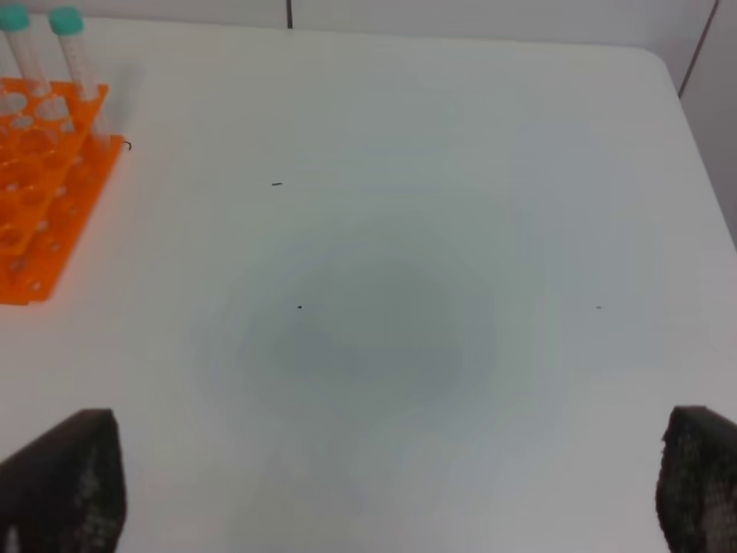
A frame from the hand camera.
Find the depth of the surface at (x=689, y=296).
49 centimetres

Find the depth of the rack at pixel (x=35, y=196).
46 centimetres

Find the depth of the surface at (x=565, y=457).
40 centimetres

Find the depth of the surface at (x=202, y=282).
48 centimetres

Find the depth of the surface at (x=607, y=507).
39 centimetres

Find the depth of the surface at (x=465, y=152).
59 centimetres

